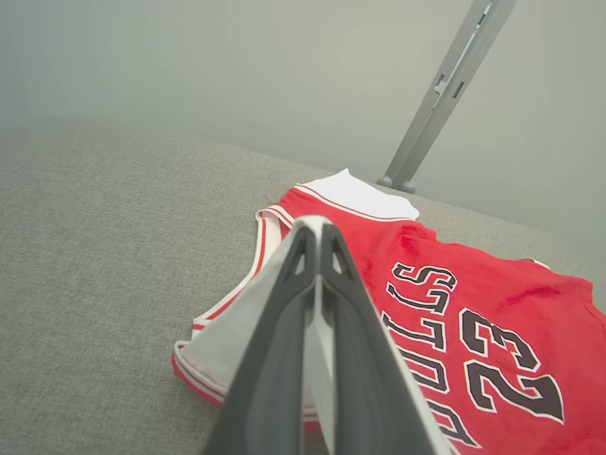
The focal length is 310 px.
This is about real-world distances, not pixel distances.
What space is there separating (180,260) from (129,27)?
579mm

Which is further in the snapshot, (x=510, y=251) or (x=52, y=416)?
(x=510, y=251)

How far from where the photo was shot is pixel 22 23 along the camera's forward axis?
1.880 ft

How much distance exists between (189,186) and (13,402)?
0.723 ft

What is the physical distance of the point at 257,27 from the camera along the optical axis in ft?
1.90

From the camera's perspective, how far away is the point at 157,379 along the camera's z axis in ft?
0.63

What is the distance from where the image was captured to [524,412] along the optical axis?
0.759 ft

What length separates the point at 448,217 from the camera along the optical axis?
17.92 inches

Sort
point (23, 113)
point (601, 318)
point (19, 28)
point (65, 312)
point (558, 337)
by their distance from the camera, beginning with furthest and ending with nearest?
point (23, 113), point (19, 28), point (601, 318), point (558, 337), point (65, 312)

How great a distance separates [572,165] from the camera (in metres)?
0.75

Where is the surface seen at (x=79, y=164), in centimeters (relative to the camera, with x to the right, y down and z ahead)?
(-23.0, -6.5, 31.3)

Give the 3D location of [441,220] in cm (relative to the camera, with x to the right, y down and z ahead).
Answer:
(19.9, -1.0, 44.0)

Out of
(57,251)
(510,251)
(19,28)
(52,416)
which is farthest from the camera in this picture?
(19,28)

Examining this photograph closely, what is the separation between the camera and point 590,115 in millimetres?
663

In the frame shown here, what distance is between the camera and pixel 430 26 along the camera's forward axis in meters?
0.57

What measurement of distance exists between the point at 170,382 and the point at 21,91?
82.5cm

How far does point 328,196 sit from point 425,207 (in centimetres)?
17.1

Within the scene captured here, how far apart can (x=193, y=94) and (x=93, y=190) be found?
0.46 metres

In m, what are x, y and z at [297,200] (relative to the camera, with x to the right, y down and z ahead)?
(-0.006, -0.031, 0.351)

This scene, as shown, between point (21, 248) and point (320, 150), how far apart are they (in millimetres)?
609

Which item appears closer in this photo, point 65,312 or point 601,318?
point 65,312

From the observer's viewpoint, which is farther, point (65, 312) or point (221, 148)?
point (221, 148)

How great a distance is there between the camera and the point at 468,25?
565mm
